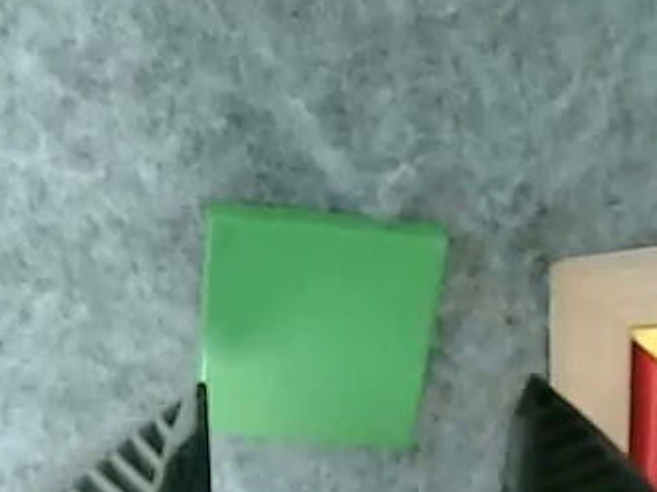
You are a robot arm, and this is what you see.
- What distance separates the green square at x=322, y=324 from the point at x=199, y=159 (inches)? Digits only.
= 1.3
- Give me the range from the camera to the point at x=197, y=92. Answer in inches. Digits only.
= 5.4
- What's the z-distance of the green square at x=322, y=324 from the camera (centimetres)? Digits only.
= 14.1
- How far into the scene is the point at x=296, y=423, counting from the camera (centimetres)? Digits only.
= 14.7
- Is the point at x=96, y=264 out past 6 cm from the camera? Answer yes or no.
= yes
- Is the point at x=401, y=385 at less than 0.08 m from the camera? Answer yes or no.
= no
